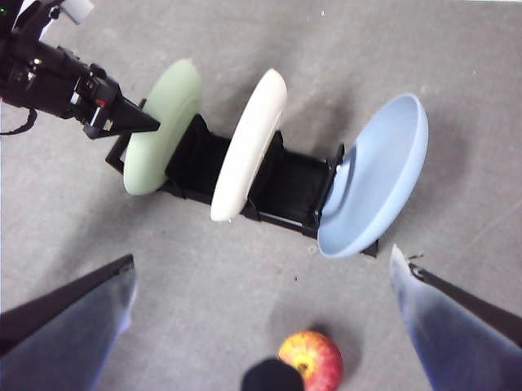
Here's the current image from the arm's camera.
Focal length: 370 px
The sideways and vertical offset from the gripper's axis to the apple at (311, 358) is 46 mm to the right and 219 mm down.
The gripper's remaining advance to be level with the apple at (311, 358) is 173 mm.
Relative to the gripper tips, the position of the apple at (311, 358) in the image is lower.
